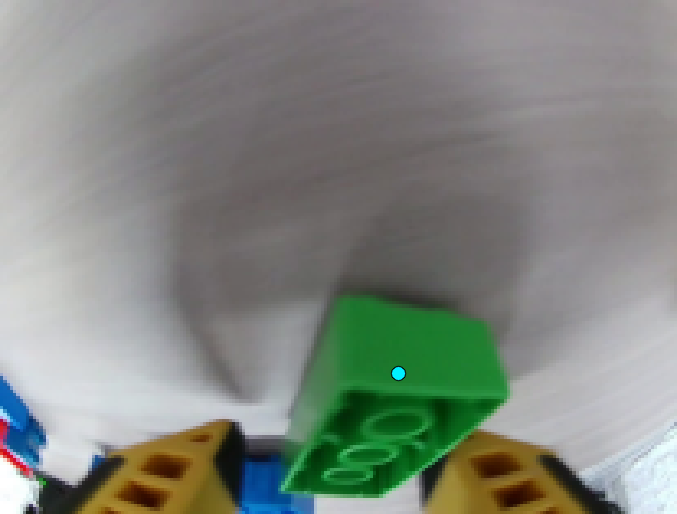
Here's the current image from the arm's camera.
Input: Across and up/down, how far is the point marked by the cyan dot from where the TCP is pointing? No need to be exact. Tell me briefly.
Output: Roughly 1 cm right and 5 cm up.
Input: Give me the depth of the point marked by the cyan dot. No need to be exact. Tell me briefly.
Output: About 5 cm from the camera.
